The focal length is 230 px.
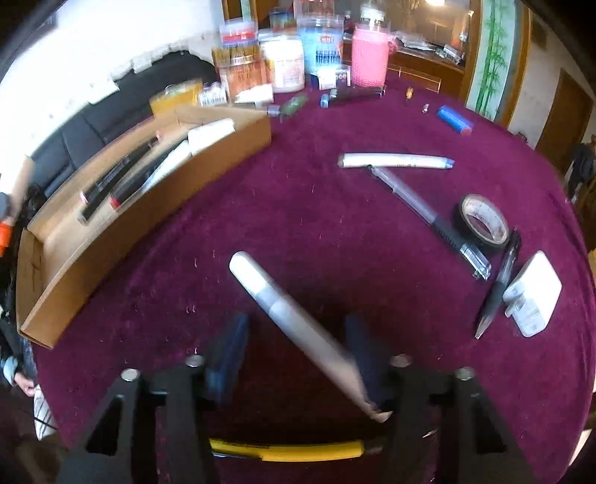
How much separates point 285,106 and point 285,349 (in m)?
0.32

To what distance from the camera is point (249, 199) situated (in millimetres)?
183

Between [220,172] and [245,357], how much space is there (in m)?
0.16

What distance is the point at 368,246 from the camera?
15.3 cm

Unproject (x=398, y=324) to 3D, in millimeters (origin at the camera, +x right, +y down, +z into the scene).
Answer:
(62, 40, 121)

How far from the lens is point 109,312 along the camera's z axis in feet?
0.42

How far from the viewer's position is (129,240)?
0.14 metres

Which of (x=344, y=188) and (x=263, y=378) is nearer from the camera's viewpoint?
(x=263, y=378)

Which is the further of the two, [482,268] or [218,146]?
[218,146]

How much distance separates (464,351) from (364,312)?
0.246 ft

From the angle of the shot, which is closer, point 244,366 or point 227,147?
point 244,366

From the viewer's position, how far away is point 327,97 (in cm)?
29.9

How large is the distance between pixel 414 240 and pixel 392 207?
1.38 inches

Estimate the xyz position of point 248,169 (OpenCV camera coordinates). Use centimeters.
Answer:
(-4.5, -8.4, 20.7)

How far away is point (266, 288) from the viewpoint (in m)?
0.13

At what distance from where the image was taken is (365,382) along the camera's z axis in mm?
72

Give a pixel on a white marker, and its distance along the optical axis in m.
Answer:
(294,324), 0.117 m

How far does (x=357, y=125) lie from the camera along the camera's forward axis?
26.0 cm
